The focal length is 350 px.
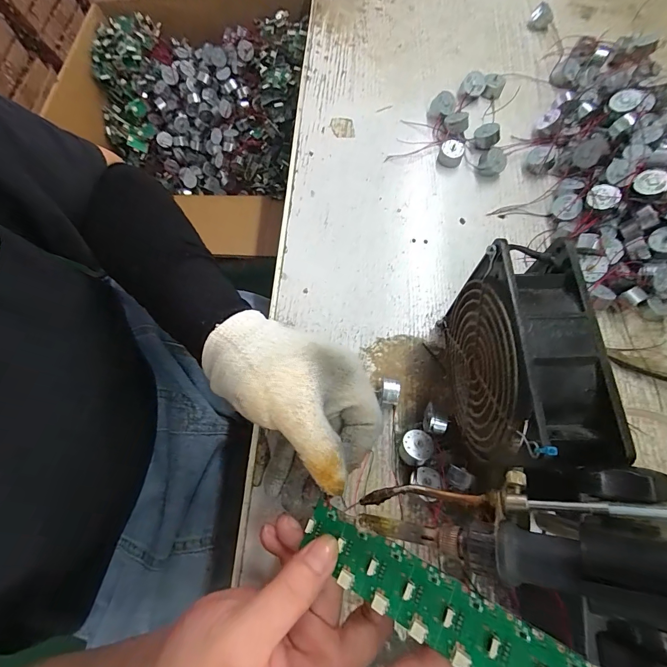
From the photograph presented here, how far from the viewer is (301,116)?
1.275 ft

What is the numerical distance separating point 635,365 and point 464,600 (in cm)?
24.1

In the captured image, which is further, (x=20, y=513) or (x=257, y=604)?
(x=20, y=513)

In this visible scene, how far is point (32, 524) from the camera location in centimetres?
24.1

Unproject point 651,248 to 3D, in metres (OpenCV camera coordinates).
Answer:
(0.267, -0.072, 0.295)

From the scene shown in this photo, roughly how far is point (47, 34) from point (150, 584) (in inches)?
62.10

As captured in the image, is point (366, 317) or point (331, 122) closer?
point (366, 317)

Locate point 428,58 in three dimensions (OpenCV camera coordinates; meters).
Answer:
(0.113, -0.329, 0.420)

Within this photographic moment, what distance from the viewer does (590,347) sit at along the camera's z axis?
6.71 inches

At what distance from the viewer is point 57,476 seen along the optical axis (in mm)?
265

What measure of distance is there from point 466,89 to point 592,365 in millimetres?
350

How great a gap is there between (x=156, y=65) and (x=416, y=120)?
0.431 meters

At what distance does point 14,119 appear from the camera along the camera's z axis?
0.237 metres

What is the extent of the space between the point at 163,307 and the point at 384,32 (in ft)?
1.428

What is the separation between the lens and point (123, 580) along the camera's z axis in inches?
12.91

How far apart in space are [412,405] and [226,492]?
232mm

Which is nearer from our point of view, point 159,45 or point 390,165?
point 390,165

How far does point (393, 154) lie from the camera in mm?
367

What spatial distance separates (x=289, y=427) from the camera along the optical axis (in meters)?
0.192

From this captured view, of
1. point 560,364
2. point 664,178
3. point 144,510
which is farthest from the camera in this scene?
point 144,510

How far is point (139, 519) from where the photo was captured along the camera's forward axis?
13.85 inches

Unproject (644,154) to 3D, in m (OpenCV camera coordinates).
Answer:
(0.275, -0.158, 0.311)

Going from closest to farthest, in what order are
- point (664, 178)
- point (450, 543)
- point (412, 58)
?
point (450, 543), point (664, 178), point (412, 58)
